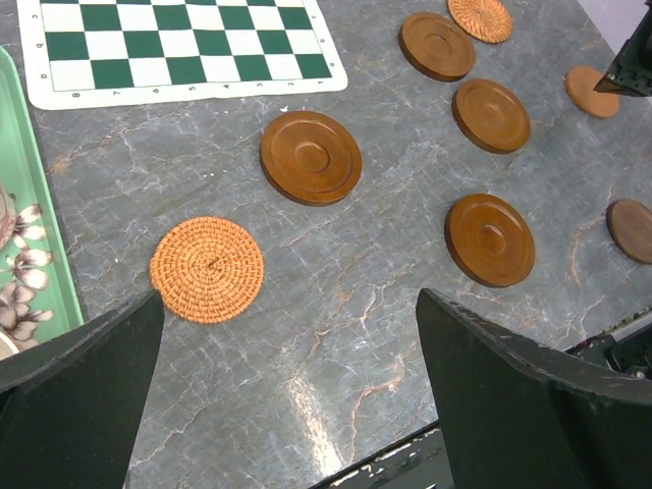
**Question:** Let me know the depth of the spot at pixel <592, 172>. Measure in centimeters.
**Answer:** 61.2

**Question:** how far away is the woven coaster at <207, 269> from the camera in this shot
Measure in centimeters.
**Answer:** 38.2

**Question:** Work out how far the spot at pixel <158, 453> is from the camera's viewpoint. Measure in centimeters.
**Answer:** 32.3

